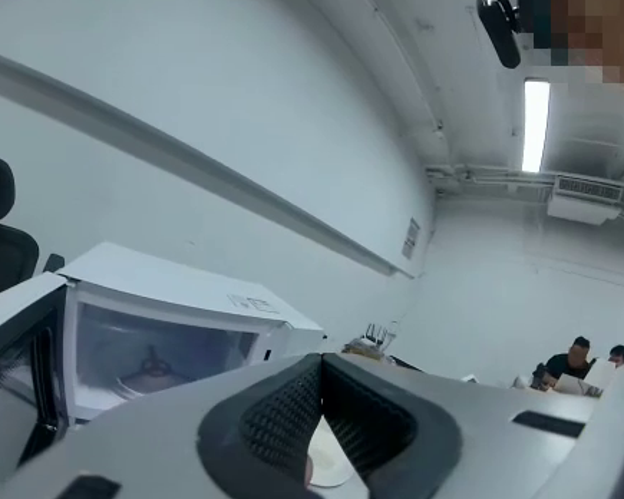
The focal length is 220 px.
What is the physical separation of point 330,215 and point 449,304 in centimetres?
249.5

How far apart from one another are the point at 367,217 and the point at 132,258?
80.14 inches

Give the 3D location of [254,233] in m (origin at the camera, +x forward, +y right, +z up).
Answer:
(1.545, -0.417, 0.120)

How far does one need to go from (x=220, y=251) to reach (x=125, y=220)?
60.9 centimetres

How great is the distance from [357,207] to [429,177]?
183.9cm

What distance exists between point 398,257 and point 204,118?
8.449 ft

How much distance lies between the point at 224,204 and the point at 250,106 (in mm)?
642

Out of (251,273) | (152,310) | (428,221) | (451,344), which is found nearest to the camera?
(152,310)

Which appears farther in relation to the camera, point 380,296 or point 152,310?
point 380,296

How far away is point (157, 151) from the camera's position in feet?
3.36

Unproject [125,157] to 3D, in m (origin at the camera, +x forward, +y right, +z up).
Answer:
(0.916, -1.012, 0.501)

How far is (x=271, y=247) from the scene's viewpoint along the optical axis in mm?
1664

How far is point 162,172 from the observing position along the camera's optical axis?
107.1cm

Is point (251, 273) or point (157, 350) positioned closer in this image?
point (157, 350)

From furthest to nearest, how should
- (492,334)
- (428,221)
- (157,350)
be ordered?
(428,221) → (492,334) → (157,350)

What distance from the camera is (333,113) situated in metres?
1.61

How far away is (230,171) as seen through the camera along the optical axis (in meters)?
1.21

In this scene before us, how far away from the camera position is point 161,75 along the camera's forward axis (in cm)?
81.3

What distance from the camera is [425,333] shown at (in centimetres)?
300.9

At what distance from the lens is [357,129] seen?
71.94 inches

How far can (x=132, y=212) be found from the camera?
1.00 meters

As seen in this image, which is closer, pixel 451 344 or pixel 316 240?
pixel 316 240

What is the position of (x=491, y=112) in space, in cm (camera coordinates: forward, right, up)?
(171.0, 194.9, 151.2)
